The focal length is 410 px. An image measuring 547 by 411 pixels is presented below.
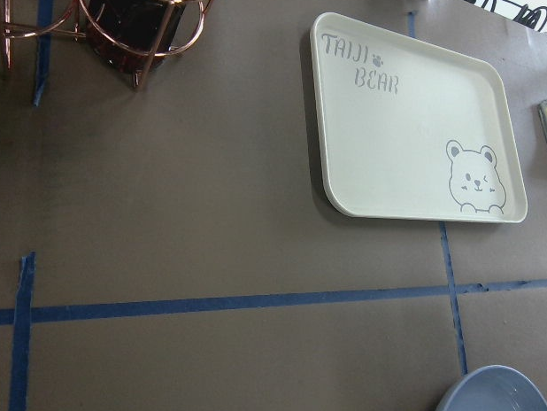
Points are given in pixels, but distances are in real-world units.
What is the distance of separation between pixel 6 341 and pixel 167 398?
0.365 ft

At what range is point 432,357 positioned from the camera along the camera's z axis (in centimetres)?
41.2

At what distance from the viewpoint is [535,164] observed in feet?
1.90

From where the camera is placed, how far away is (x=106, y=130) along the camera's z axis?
0.31 m

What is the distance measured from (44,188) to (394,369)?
0.34 meters

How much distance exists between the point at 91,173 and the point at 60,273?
0.07 m

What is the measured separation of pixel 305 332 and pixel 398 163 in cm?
21.3

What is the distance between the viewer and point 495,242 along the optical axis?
49.8cm

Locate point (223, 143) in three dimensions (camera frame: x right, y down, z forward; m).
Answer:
(-0.043, -0.054, 0.358)

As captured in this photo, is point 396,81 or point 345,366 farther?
point 396,81

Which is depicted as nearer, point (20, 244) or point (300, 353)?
point (20, 244)

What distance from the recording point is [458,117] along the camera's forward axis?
51.9 centimetres

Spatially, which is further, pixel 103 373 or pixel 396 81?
pixel 396 81

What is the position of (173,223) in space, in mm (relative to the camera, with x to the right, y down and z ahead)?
(-78, 14, 321)

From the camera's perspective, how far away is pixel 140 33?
280mm

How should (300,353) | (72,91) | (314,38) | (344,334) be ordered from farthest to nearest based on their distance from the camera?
(314,38)
(344,334)
(300,353)
(72,91)

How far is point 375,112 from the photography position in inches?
17.79

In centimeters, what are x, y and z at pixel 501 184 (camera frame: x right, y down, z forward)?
(29.1, -2.7, 52.8)

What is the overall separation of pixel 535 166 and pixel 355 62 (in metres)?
0.32

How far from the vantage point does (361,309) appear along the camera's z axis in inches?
15.16

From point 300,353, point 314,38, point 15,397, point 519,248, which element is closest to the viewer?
point 15,397

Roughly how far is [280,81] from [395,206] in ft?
0.57

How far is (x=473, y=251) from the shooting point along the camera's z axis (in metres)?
0.48
